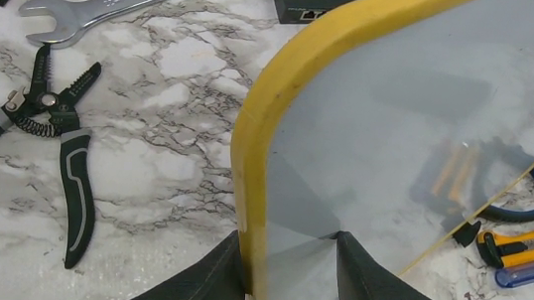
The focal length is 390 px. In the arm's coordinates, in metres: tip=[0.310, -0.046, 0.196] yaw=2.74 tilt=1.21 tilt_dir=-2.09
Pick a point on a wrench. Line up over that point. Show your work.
Wrench: pixel (75, 17)
Where the gripper would land: (292, 239)
Offset right in the picture ≈ -0.143 m
Offset up in the picture ≈ 0.207 m
Picture right, in the arm's axes = (cos(yaw), sin(yaw)) = (cos(2.74), sin(2.74)) = (-0.920, 0.391)
Picture up, in the arm's axes = (-sin(yaw), cos(yaw)) = (-0.391, -0.920)
Move = offset right · picture right + offset up · picture up = -0.143 · (-0.920, 0.391) + 0.207 · (-0.391, -0.920) = (0.051, -0.246) m
Target = tip + move = (0.310, -0.046) + (0.051, -0.246) = (0.361, -0.292) m
Length of the move = √(0.051² + (-0.246)²) = 0.251 m
Lined up to begin with (within 0.02 m)? 0.251 ≥ 0.02, so no
